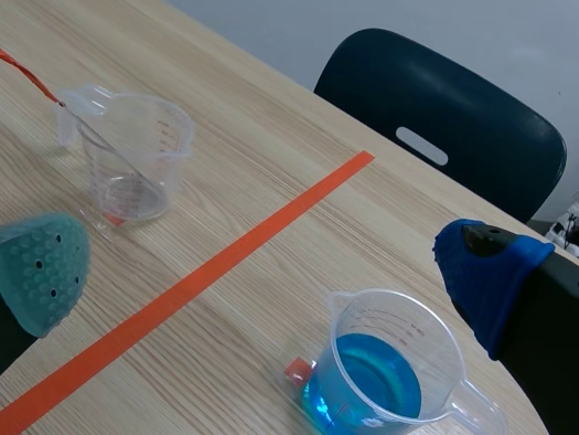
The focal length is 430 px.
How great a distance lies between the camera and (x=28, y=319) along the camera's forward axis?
0.091 meters

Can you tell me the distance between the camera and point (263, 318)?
36.8 cm

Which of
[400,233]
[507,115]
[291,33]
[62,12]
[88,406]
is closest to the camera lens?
[88,406]

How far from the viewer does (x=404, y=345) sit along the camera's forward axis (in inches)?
12.43

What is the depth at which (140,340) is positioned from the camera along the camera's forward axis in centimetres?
32.6

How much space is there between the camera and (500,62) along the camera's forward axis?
1.279 meters

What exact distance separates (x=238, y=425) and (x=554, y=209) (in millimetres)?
1895

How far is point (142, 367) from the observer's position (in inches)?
12.31

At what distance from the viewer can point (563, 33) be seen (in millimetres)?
1229

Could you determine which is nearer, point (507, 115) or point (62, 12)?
point (62, 12)

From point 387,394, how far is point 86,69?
520 mm

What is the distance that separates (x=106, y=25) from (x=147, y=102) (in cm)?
34.4

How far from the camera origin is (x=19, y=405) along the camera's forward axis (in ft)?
0.899

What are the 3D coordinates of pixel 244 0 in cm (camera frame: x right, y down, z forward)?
(-11.4, -54.8, 109.5)

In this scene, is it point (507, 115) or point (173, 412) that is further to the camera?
point (507, 115)

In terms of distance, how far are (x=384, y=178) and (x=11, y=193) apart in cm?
41.3

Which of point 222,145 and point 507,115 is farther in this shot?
point 507,115

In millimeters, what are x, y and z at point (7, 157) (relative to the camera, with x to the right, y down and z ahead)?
(-270, -58, 418)

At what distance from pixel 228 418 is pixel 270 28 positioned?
1.063m

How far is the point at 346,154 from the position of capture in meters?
0.581

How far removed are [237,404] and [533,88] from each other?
1.434 m

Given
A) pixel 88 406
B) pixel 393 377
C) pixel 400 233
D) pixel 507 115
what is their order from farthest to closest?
pixel 507 115 → pixel 400 233 → pixel 393 377 → pixel 88 406

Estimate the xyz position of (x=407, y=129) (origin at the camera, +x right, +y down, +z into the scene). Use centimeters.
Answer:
(22.1, -16.4, 80.2)
